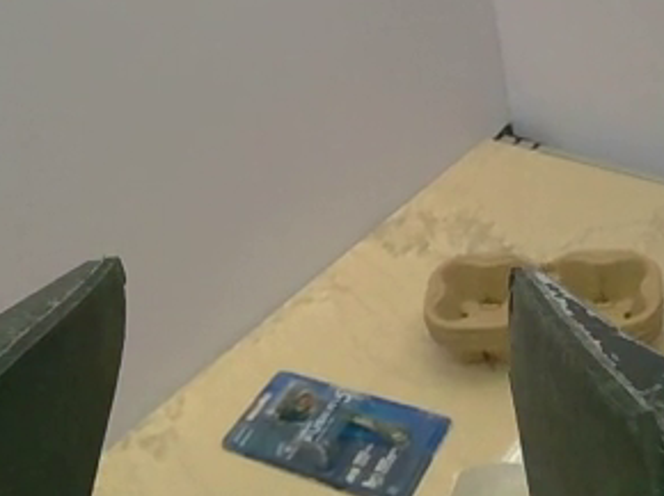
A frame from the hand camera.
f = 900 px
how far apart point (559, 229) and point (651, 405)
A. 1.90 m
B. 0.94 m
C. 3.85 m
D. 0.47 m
B.
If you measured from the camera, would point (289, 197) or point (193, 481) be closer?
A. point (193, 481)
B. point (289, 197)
A.
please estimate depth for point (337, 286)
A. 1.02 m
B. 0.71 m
A.
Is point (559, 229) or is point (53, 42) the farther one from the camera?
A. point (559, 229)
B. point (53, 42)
A.
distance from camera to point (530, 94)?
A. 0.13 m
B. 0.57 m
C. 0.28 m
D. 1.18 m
D.
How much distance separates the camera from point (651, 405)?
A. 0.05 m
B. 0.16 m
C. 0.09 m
C.
